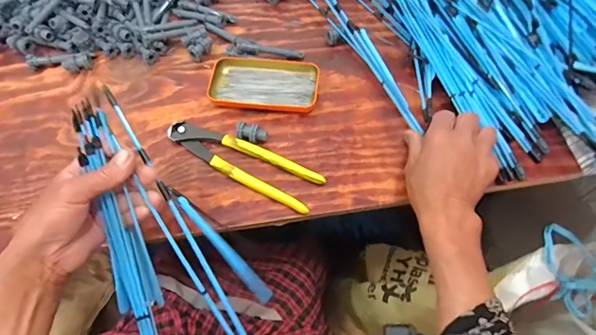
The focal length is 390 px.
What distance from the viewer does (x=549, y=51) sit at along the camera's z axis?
19.88 inches

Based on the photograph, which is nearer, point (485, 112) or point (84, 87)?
point (485, 112)

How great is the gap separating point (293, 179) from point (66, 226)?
0.248 metres

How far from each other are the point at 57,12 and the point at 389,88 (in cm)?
51.0

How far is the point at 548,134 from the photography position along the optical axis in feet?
1.672

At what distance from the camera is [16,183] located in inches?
18.74

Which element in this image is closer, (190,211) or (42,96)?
(190,211)

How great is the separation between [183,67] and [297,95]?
0.180 meters

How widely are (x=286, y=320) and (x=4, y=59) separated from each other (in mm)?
608

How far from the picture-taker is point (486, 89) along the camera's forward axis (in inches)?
19.83

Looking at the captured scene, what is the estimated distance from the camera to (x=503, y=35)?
51.8cm

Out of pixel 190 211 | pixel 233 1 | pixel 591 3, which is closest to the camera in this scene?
pixel 190 211

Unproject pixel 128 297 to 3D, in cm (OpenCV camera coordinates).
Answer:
(-17.1, 13.1, 38.1)

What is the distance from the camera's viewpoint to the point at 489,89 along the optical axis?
1.653 ft

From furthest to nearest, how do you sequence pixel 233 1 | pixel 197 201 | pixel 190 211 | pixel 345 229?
pixel 345 229 → pixel 233 1 → pixel 197 201 → pixel 190 211

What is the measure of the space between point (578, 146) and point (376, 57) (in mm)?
277

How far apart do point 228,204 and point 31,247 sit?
206mm

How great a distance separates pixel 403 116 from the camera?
1.673ft

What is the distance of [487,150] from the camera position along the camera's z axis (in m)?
0.423

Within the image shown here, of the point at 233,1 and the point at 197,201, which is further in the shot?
the point at 233,1

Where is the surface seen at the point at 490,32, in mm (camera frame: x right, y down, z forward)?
(248, -176, 522)

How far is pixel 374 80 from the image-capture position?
0.546 metres

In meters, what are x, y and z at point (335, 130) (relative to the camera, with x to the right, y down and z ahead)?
(0.047, -0.047, 0.506)
